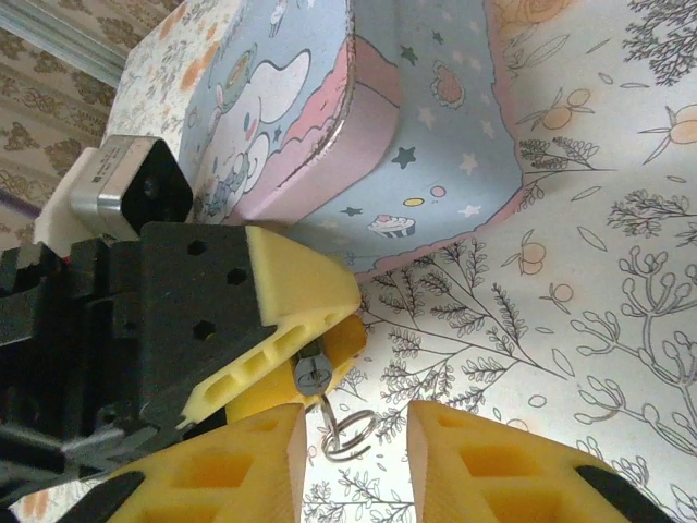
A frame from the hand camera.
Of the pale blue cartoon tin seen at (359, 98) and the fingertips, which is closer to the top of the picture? the pale blue cartoon tin seen at (359, 98)
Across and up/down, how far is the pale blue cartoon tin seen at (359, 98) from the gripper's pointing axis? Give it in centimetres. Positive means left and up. -0.1, 6.4
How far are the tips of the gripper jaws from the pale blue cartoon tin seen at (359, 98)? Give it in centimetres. 7.5
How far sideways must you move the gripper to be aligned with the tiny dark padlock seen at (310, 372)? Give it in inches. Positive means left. 0.6
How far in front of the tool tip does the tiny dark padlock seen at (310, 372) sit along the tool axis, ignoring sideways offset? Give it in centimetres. 4.1
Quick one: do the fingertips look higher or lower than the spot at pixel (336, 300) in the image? lower
